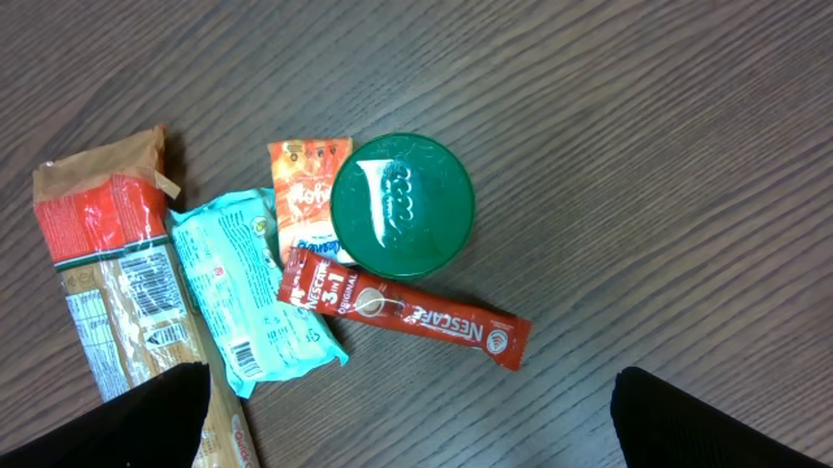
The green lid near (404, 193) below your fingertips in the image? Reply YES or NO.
NO.
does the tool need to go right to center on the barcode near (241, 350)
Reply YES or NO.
NO
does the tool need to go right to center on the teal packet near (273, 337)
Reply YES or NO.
NO
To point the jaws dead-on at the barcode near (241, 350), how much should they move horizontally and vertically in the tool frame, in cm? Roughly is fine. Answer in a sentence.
To center the barcode near (241, 350) on the tool axis, the gripper moves 11 cm left and 10 cm down.
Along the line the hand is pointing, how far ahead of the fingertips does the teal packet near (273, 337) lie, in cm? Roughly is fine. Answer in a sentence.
Counting only the direction the gripper points, the teal packet near (273, 337) is ahead of the jaw tips by 14 cm.
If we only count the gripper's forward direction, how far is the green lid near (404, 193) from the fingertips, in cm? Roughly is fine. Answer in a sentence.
In the pointing direction, the distance still to close between the jaws and the green lid near (404, 193) is 11 cm.
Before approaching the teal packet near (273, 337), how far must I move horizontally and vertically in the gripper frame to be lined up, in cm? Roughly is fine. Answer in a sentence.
In the end effector's frame, pointing the fingers straight at the teal packet near (273, 337) calls for a shift of 9 cm left and 10 cm down.
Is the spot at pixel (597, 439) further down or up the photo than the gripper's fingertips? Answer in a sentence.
The spot at pixel (597, 439) is further down in the photo.
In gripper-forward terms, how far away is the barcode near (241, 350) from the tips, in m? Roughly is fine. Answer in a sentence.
Ignoring sideways offset, the barcode near (241, 350) is ahead of the fingertips along the approach axis by 0.14 m.
